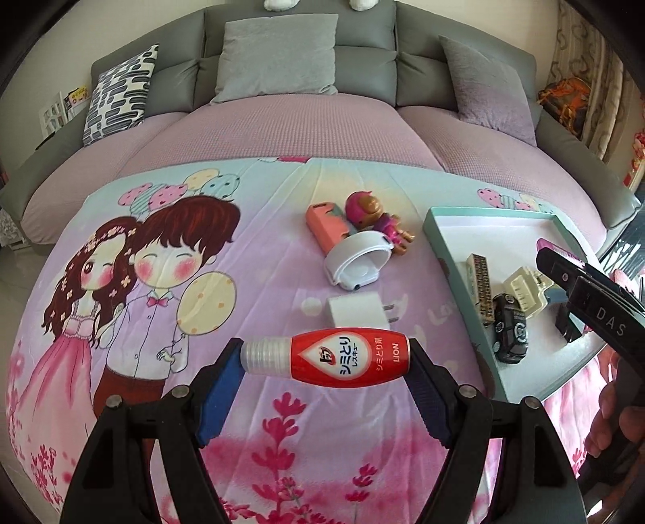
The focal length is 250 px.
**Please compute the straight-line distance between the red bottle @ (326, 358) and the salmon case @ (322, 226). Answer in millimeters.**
167 mm

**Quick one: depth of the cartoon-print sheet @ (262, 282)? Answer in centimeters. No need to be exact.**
22 cm

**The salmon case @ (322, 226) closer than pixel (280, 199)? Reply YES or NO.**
YES

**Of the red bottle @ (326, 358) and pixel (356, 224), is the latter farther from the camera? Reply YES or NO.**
YES

